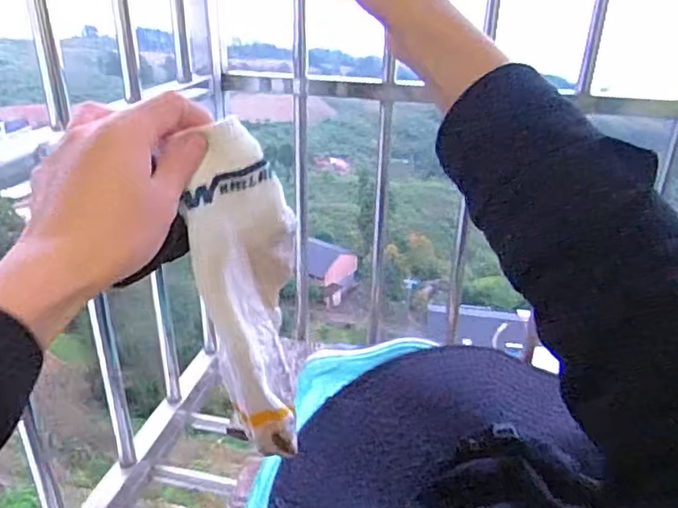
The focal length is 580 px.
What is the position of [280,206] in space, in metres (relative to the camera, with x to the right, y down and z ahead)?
(-0.036, -0.029, 0.359)

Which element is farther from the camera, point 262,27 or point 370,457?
point 262,27

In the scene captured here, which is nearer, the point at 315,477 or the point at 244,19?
the point at 315,477

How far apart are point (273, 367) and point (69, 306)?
13.7cm

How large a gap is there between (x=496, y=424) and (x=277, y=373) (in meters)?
0.327

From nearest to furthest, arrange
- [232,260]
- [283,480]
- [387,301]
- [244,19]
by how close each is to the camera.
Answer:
[232,260]
[283,480]
[244,19]
[387,301]

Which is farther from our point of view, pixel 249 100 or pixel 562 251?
pixel 249 100

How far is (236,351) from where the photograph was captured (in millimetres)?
337

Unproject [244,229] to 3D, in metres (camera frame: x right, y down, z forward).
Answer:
(-0.057, -0.015, 0.351)

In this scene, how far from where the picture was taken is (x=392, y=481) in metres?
0.593

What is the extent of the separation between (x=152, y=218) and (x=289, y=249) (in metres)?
0.099

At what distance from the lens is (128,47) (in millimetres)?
572

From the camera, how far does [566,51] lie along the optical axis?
0.691 meters

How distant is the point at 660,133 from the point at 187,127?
588mm

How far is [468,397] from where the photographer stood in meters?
0.637

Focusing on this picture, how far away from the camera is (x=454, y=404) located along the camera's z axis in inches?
25.12

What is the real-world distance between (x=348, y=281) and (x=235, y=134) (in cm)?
56.3

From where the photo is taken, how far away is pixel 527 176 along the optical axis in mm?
298

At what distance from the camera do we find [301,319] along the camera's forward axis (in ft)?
2.985

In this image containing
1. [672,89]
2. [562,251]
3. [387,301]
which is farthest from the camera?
[387,301]

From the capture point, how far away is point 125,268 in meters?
0.280

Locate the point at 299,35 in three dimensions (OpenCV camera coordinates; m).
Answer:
(-0.049, -0.271, 0.724)

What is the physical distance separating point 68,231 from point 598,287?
25.3 centimetres
